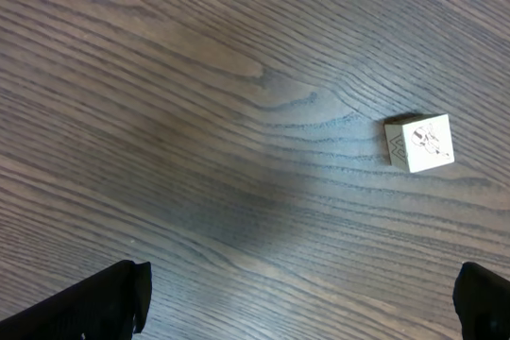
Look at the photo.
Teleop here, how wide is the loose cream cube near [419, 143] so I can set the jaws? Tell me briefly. Approximately 3.9cm.
